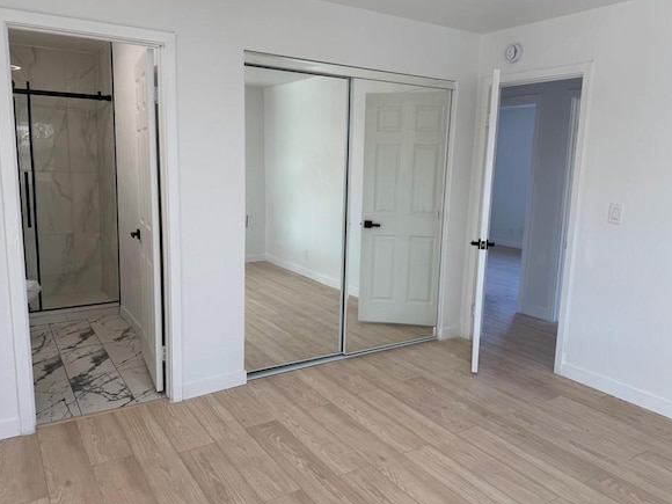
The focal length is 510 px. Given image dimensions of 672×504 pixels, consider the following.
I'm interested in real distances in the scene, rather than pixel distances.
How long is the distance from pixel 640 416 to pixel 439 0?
2.78m

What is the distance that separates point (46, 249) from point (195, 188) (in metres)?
3.08

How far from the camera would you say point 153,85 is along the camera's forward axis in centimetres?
286

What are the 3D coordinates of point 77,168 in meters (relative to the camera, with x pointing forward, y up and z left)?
(5.17, 0.85, 2.62)

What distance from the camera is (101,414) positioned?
2.89 meters

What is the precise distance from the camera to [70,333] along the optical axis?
423 centimetres

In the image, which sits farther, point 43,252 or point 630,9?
point 43,252

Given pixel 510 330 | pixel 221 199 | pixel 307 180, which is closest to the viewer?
pixel 221 199

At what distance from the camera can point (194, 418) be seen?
287cm

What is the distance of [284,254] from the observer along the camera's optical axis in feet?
12.3

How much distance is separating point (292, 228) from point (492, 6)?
197cm

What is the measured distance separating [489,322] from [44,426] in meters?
3.72

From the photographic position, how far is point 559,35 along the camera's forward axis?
11.4 feet

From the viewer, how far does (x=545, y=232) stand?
497 centimetres

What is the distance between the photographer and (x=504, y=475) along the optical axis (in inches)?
96.0

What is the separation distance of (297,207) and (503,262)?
529 cm

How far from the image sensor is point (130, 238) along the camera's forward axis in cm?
427

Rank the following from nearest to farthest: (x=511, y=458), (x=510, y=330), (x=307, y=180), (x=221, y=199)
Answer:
(x=511, y=458) < (x=221, y=199) < (x=307, y=180) < (x=510, y=330)

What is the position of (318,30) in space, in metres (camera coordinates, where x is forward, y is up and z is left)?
(3.23, 1.40, 0.11)

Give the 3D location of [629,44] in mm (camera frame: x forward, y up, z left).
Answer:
(3101, 1246, -1764)

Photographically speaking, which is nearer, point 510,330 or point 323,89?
point 323,89

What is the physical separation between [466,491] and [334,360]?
162 cm

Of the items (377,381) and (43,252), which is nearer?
(377,381)
